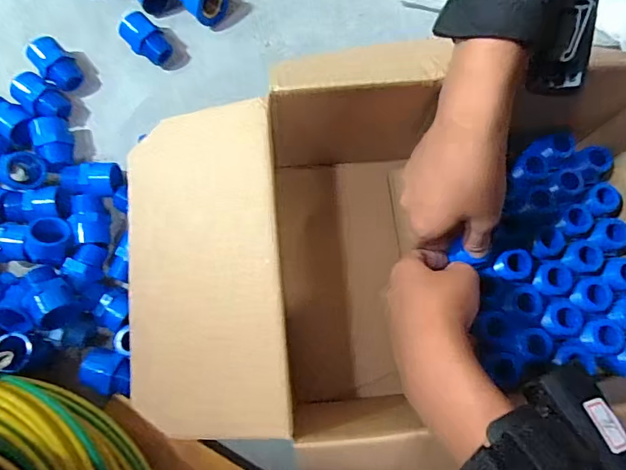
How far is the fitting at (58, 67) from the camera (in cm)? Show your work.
Edges: (31, 41), (79, 86)
Physical size ≈ 6.3 cm
Apparent size = √((79 - 31)² + (86 - 41)²) = 66 px
Focal length ≈ 440 px
Depth = focal length · physical size / apparent size = 440 · 6.3 / 66 = 42.0 cm
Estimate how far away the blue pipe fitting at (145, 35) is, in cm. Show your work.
Edges: (122, 18), (168, 59)
Physical size ≈ 6.1 cm
Apparent size = √((168 - 122)² + (59 - 18)²) = 62 px
Depth = focal length · physical size / apparent size = 440 · 6.1 / 62 = 43.3 cm
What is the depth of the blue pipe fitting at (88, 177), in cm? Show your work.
Edges: (59, 179), (124, 179)
Physical size ≈ 5.9 cm
Apparent size = 124 - 59 = 65 px
Depth = focal length · physical size / apparent size = 440 · 5.9 / 65 = 39.9 cm
